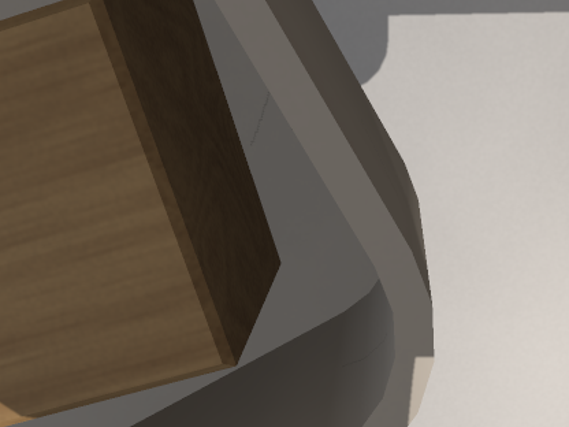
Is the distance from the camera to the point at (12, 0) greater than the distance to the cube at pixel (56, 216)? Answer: Yes.
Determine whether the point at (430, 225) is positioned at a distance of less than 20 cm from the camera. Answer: Yes.
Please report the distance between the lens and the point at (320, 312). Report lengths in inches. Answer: Approximately 5.6 in.
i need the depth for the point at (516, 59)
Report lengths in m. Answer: Approximately 0.131 m.
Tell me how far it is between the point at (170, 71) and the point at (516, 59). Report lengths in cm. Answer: Approximately 5.6 cm.
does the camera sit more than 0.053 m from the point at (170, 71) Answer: Yes.
